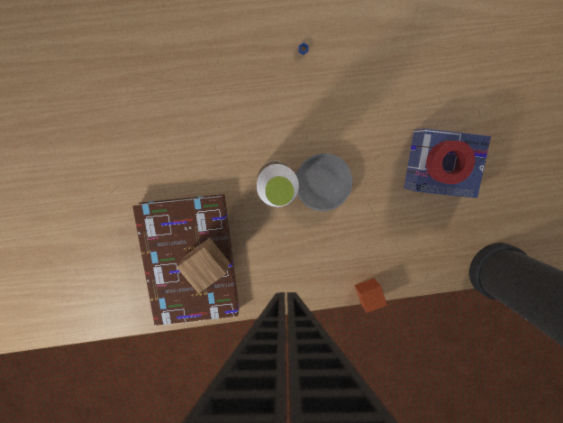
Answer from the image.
**closer to camera: the bottle near (276, 185) or the nut near (304, 45)? Answer in JSON.**
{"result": "bottle"}

**What's the range from the camera to the book near (170, 245)? (in millimetres) Answer in JSON.**
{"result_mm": 486}

**Please tell me the depth of pixel (107, 278) as seen from the camera. (in millimetres) Answer in JSON.**
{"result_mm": 517}

**What is the distance between the camera and the bowl near (323, 182)? (in millimetres) Answer in JSON.**
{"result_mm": 502}

**distance camera the block near (204, 265)
(in millimetres) Answer in JSON.**
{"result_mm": 447}

**I'm trying to figure out if pixel (7, 410) or pixel (298, 116) is closer to the camera. Which? Answer in JSON.**
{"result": "pixel (298, 116)"}

**What's the depth to the box near (449, 162)? (in millimetres) Answer in JSON.**
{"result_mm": 472}

**Please tell me the depth of pixel (39, 290) as seen from the camera. (in millimetres) Answer in JSON.**
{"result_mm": 515}

